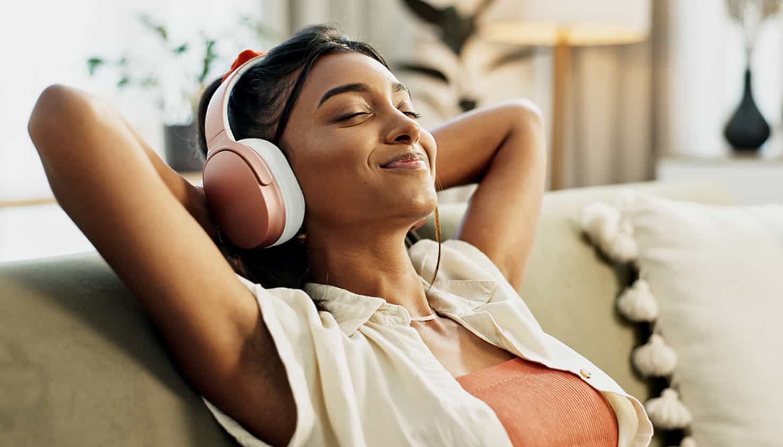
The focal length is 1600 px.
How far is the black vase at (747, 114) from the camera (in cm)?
314.4
